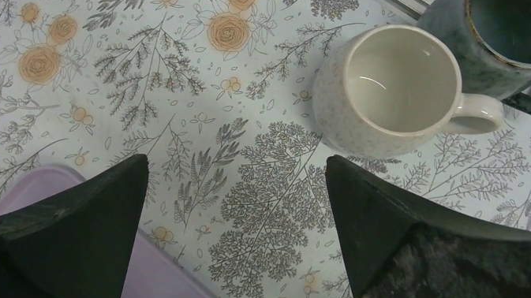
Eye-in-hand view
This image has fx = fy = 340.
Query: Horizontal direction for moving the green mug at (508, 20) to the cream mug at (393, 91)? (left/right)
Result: Left.
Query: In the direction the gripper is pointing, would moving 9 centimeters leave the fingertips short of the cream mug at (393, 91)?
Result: Yes.
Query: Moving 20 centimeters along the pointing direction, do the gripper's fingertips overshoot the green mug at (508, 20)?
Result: Yes.
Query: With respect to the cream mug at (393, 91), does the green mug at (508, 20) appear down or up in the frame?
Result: Up.
